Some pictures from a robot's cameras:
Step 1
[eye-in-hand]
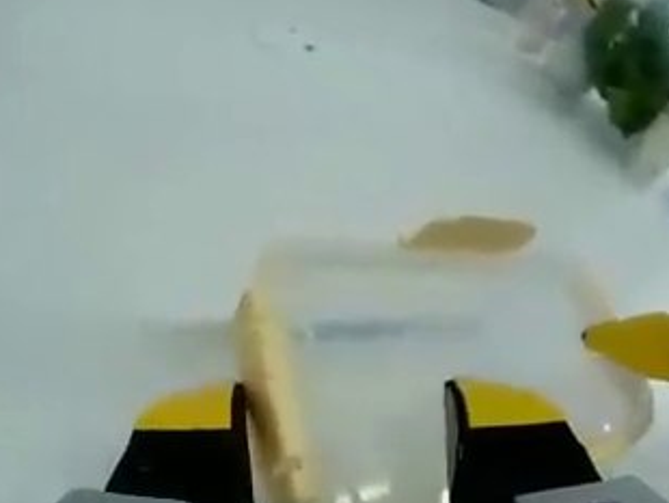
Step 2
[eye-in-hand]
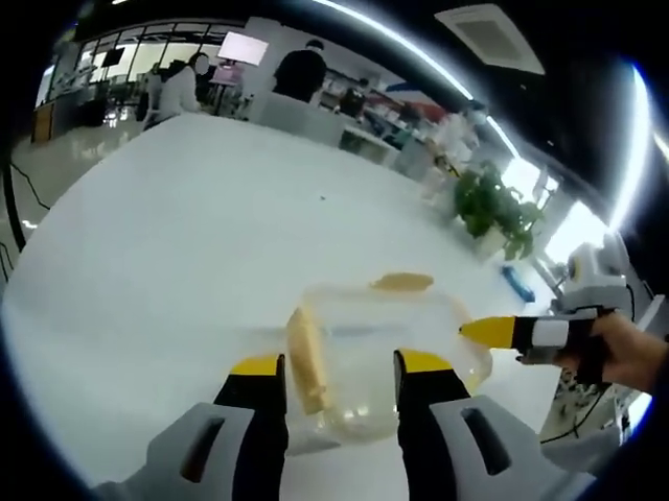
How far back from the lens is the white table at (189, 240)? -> 21.0 cm.
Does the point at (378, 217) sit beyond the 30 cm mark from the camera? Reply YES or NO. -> YES.
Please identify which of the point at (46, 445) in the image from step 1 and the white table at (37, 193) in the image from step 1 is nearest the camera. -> The point at (46, 445) in the image from step 1.
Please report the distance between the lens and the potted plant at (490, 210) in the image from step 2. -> 55.9 cm.
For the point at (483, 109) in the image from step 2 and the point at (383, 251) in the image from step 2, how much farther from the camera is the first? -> 72.7 cm.
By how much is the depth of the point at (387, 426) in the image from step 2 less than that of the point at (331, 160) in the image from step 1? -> 16.0 cm.
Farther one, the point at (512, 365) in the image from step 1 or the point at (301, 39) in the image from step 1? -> The point at (301, 39) in the image from step 1.
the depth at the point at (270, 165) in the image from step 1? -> 27.6 cm.
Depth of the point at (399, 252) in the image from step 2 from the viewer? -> 39.5 cm.
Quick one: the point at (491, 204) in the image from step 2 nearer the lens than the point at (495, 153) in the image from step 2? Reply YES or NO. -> YES.
